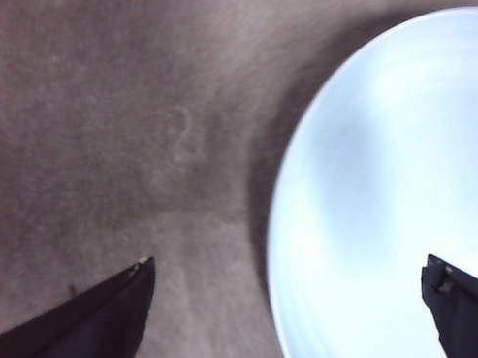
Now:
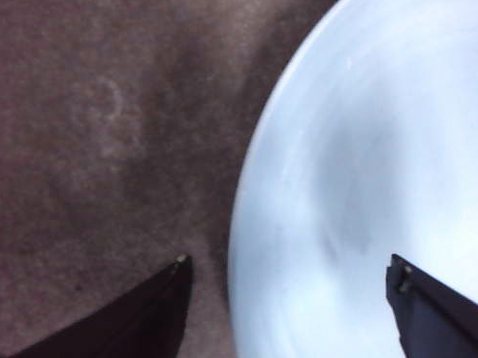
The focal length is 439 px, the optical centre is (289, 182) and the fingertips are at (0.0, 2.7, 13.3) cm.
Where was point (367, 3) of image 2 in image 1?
[367, 61]
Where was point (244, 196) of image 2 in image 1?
[277, 194]
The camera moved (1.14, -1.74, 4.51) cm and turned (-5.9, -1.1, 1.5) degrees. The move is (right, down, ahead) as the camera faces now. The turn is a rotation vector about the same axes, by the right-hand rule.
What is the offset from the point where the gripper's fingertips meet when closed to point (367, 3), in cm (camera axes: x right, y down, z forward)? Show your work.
Same point in image 1: (367, 61)
Lens distortion: small
Corrected for the turn = (367, 61) rotated by (5.9, 1.1, -1.5) degrees = (375, 8)
Disparity in x = 375 - 367 = 8 px, too small to triangulate
Depth ~ 12.5 cm
Right of the camera = (x - centre x) * depth / focal length = (367 - 289) * 12.5 / 439 = 2.2 cm
Down from the camera = (y - centre y) * depth / focal length = (3 - 182) * 12.5 / 439 = -5.1 cm
From the fingertips = (right, down, depth) - fingertips = (2.2, -5.1, 12.5) - (0.0, 2.7, 13.3) = (2.2, -7.8, -0.8) cm
Between the fingers? no
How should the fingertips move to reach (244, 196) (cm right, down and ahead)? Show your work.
Same point in image 1: (277, 194)
Lens distortion: small
Corrected for the turn = (277, 194) rotated by (5.9, 1.1, -1.5) degrees = (285, 149)
Disparity in y = 149 - 196 = -47 px
Pixels from centre = 149 - 182 = -33 px
Depth = (focal length * move down - pixels from centre * move ahead) / disparity = (439 * (-1.74) - (-33) * 4.51) / (-47) = (-763.86 - (-148.83)) / (-47) = -615.03 / (-47) = 13.1 cm
Right of the camera = (x - centre x) * depth / focal length = (244 - 289) * 13.1 / 439 = -1.3 cm
Down from the camera = (y - centre y) * depth / focal length = (196 - 182) * 13.1 / 439 = 0.4 cm
From the fingertips = (right, down, depth) - fingertips = (-1.3, 0.4, 13.1) - (0.0, 2.7, 13.3) = (-1.3, -2.3, -0.2) cm
Between the fingers? no
